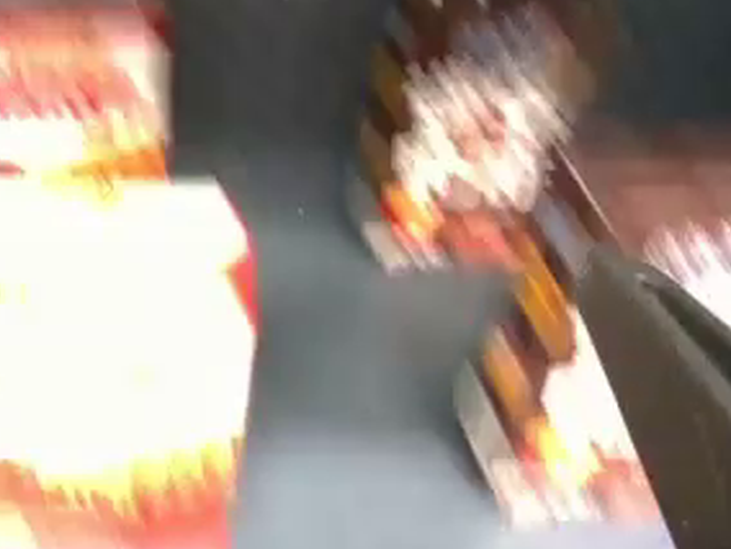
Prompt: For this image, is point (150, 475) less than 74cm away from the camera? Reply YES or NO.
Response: YES

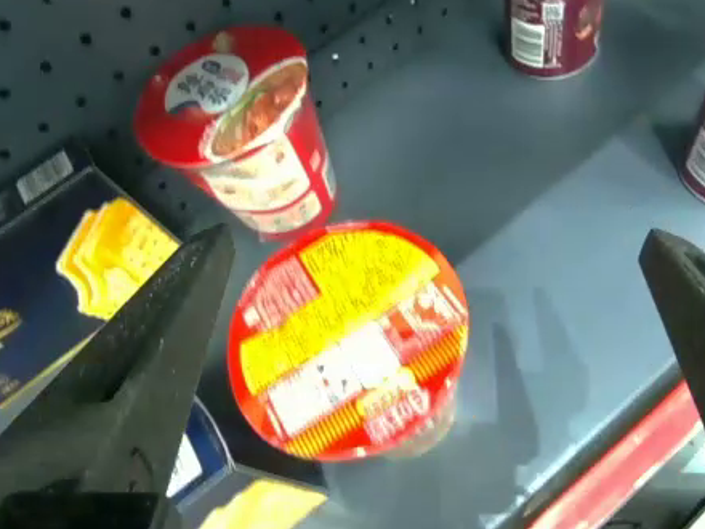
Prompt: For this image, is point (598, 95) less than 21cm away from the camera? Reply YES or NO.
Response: NO

